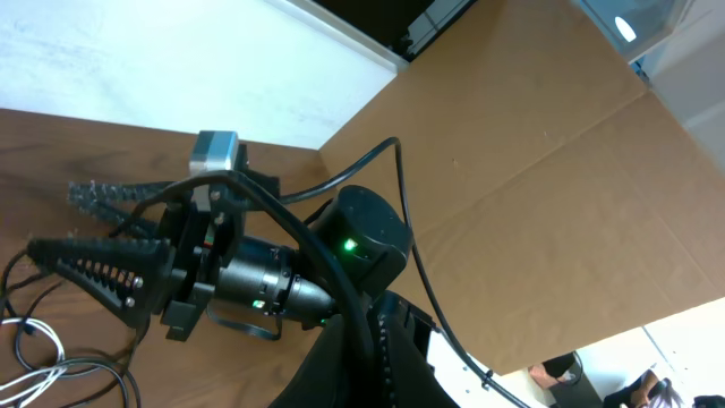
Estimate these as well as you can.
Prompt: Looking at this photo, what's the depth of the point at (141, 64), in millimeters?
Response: The point at (141, 64) lies at roughly 609 mm from the camera.

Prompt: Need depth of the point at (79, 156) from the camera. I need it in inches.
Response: The camera is separated from the point at (79, 156) by 24.0 in.

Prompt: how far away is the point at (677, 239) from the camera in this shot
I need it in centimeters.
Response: Seen from the camera, the point at (677, 239) lies at a depth of 69.0 cm.

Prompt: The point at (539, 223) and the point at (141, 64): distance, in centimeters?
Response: The point at (539, 223) and the point at (141, 64) sit about 85.2 cm from each other.

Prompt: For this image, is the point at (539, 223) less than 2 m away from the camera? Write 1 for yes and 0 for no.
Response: 1

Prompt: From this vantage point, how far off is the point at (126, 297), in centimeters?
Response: Measured from the camera, the point at (126, 297) is 23.0 cm away.

